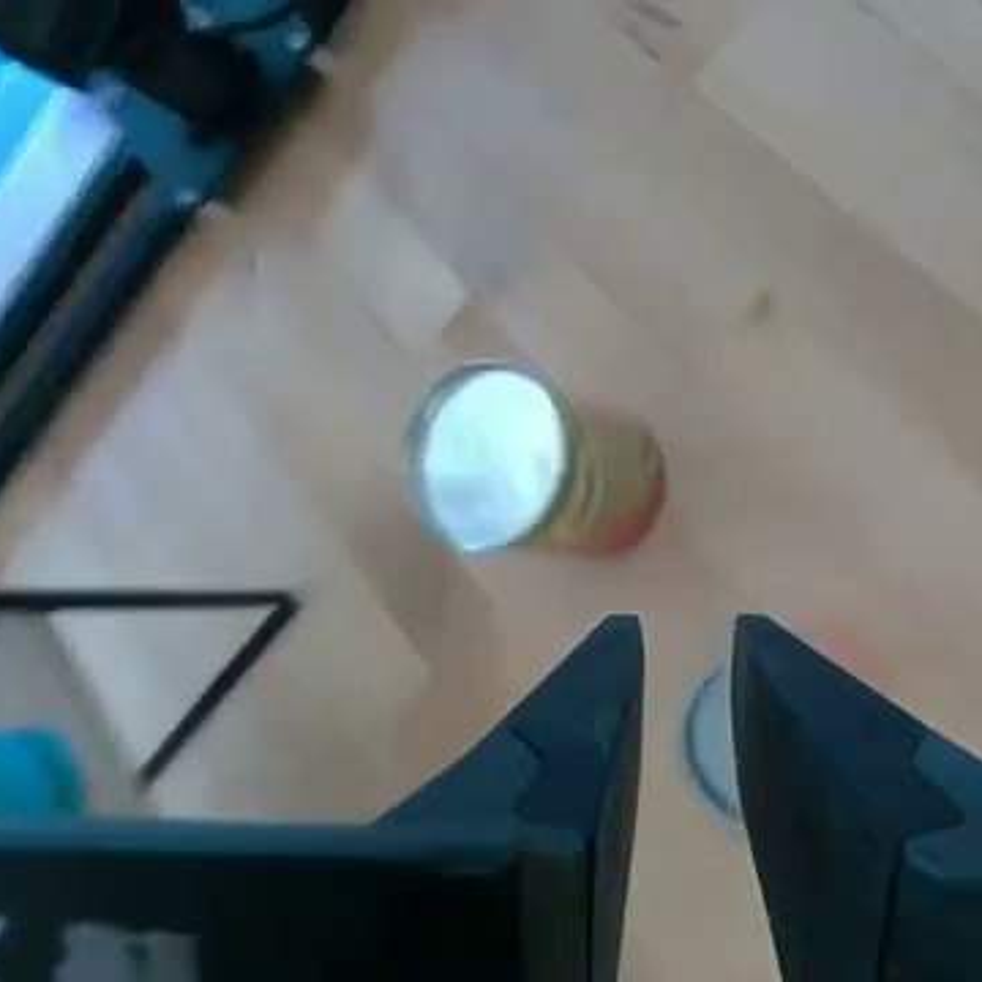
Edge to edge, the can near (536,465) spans 59mm.
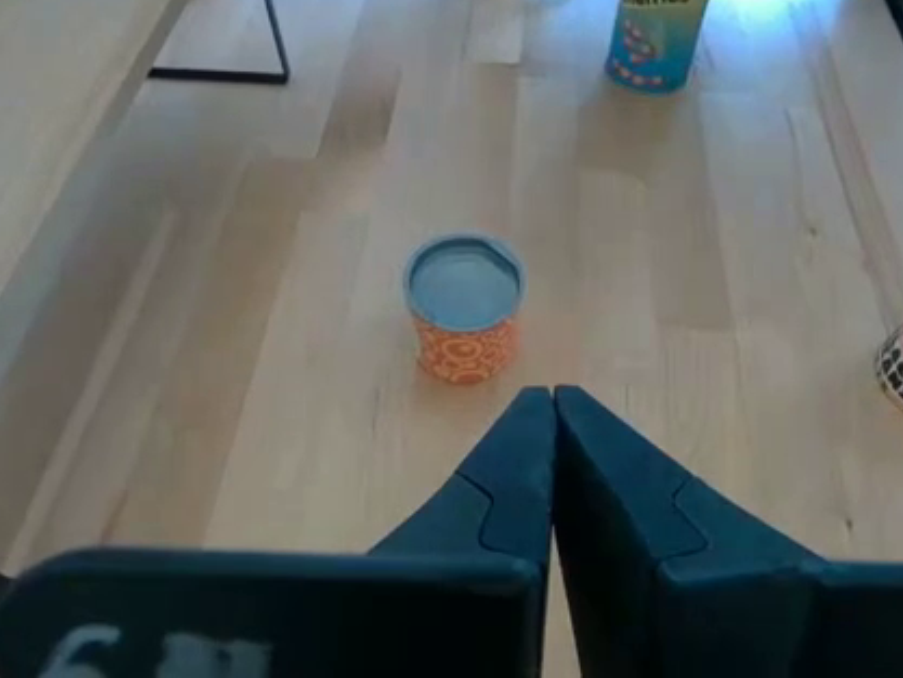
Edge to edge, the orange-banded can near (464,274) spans 56mm.
